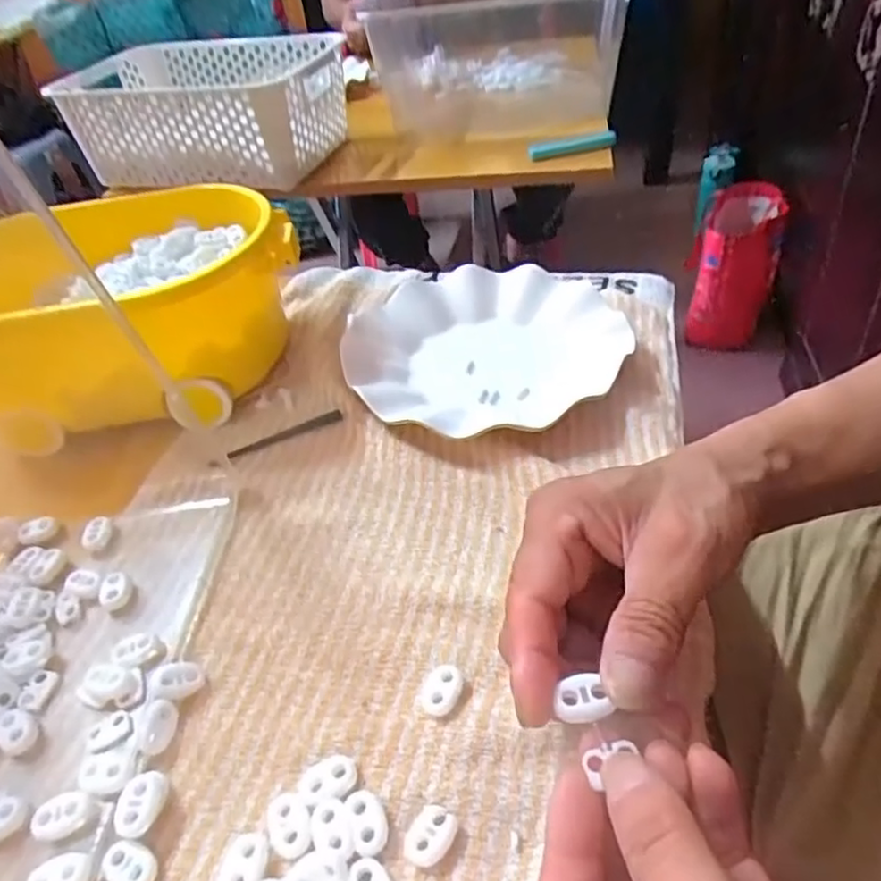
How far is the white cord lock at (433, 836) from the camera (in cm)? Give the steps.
Edges: (448, 810), (412, 864)
Physical size: about 2.4 cm
Size in pixels = sqrt((448 - 412)^2 + (864 - 810)^2) = 65 px
Focal length: about 680 px
Distance = focal length * physical size / size in pixels = 680 * 2.4 / 65 = 25.1 cm
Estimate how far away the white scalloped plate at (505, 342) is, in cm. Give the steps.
Edges: (341, 366), (634, 334)
Physical size: about 20.7 cm
Size in pixels = sqrt((634 - 341)^2 + (366 - 334)^2) = 295 px
Distance = focal length * physical size / size in pixels = 680 * 20.7 / 295 = 47.7 cm
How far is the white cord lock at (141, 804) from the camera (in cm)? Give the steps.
Edges: (160, 771), (120, 837)
Physical size: about 3.0 cm
Size in pixels = sqrt((160 - 120)^2 + (837 - 771)^2) = 77 px
Distance = focal length * physical size / size in pixels = 680 * 3.0 / 77 = 26.5 cm
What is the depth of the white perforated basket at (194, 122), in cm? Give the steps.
Edges: (41, 91), (344, 76)
Physical size: about 36.7 cm
Size in pixels = sqrt((344 - 41)^2 + (91 - 76)^2) = 303 px
Distance = focal length * physical size / size in pixels = 680 * 36.7 / 303 = 82.4 cm
